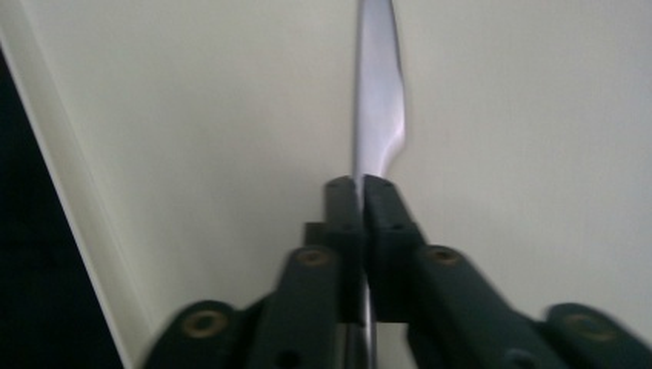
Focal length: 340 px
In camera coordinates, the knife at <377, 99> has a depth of 15.2 centimeters.
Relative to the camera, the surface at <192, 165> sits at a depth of 16.0 centimeters.
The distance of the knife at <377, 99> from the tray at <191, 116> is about 9.1 centimeters.
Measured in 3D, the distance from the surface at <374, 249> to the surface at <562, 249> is 9.4 centimeters.
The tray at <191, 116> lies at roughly 16.4 centimeters from the camera.
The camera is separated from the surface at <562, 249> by 13.0 centimeters.
